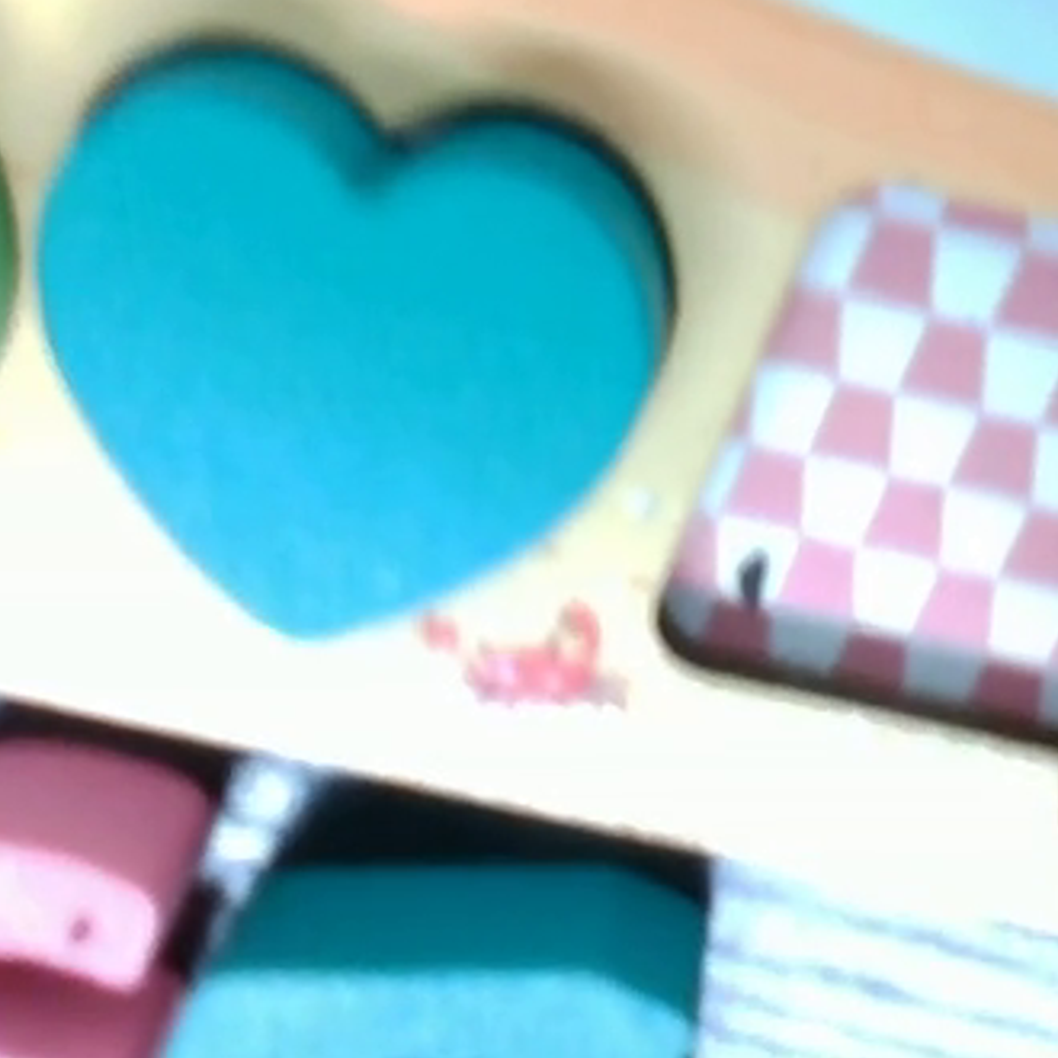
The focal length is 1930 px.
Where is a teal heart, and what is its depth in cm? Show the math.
Pixel: (341, 328)
Edge pixels: (42, 288), (633, 425)
Apparent span = sqrt((633 - 42)^2 + (425 - 288)^2) = 607 px
Actual span ≈ 3.2 cm
Depth = focal length * actual span / apparent span = 1930 * 3.2 / 607 = 10.2 cm
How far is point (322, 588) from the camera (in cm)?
10.9
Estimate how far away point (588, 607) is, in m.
0.116
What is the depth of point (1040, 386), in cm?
11.2
